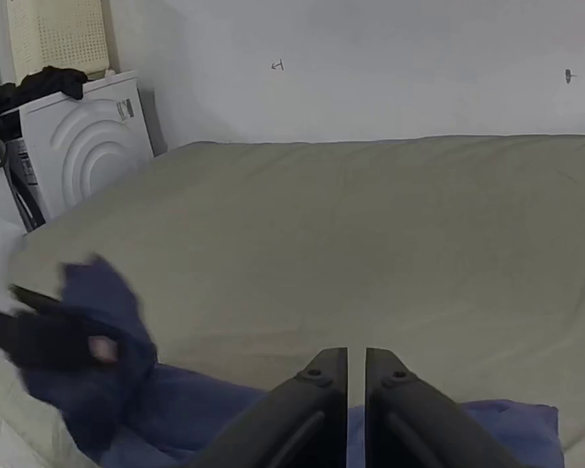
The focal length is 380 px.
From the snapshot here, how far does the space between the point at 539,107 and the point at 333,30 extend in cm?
72.1

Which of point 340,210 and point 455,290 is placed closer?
point 455,290

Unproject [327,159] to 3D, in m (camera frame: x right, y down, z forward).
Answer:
(0.094, -0.205, 1.025)

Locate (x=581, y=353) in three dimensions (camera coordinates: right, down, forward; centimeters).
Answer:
(30.5, 14.3, 31.9)

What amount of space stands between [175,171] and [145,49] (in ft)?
2.32

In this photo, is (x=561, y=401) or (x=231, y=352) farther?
(x=231, y=352)

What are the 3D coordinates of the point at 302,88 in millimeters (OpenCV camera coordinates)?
(24, -506, 1262)

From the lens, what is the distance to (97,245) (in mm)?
790

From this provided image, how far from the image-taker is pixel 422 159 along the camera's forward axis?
2.957 ft

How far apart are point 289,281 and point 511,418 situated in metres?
0.38

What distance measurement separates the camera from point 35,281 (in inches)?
27.38

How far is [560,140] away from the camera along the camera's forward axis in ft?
2.81

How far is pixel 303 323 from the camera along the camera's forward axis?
479 mm

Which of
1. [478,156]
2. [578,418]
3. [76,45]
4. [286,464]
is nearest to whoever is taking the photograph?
[286,464]

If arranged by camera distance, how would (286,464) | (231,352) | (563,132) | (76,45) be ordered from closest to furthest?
(286,464) < (231,352) < (563,132) < (76,45)

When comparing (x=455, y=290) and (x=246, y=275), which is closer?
(x=455, y=290)

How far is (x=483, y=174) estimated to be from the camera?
2.486 ft

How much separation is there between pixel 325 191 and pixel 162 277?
1.282 feet

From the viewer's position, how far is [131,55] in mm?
1494

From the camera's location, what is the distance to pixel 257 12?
118.7cm

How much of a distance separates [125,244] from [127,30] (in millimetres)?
1191

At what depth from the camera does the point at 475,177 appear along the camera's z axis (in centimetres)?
75.2

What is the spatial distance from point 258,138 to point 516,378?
1273 mm
